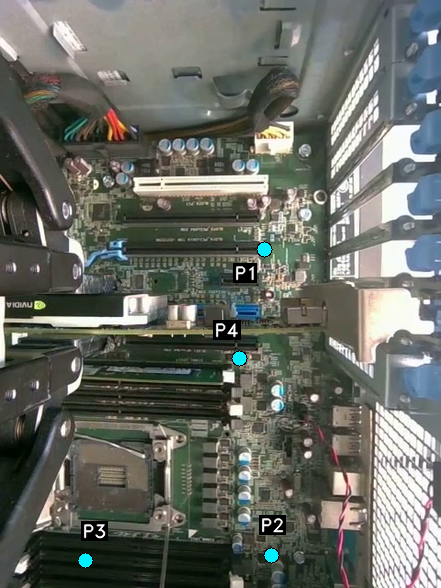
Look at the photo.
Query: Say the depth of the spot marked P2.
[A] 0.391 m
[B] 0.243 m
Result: B
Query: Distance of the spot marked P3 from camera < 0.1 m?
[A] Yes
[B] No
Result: B
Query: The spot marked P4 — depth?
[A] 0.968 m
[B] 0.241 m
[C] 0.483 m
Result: B
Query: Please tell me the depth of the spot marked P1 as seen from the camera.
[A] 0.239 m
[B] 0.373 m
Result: A
